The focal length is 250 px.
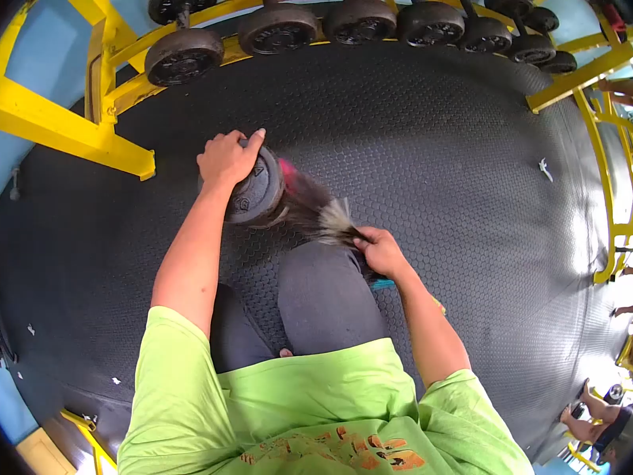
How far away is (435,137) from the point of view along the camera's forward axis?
0.643m

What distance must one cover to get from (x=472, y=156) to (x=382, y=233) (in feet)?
1.705

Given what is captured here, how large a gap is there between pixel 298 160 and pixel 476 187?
0.565 metres

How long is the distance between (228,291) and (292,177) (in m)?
0.267

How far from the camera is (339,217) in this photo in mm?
436

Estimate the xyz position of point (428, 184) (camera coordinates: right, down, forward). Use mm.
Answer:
(322, -151, 641)

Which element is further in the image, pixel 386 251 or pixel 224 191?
pixel 386 251

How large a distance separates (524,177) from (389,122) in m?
0.601

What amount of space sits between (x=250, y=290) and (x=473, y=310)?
0.699 m

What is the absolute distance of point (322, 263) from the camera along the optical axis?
34.2 cm

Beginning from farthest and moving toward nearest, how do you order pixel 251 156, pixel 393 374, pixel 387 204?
pixel 387 204 → pixel 251 156 → pixel 393 374

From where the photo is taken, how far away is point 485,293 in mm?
659

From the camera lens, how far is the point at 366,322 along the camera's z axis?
13.00 inches

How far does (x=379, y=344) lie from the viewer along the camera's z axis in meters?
0.338

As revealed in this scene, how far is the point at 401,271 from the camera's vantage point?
1.255ft

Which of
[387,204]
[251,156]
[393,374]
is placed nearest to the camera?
[393,374]

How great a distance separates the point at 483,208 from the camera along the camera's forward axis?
25.82 inches

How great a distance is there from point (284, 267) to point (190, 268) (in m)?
0.145

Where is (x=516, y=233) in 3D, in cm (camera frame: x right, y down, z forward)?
(72.4, -0.7, 66.6)

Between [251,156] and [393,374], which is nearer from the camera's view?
[393,374]

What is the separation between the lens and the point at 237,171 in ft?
1.192

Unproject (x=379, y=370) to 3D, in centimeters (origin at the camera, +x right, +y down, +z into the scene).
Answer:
(8.9, 19.4, 30.9)
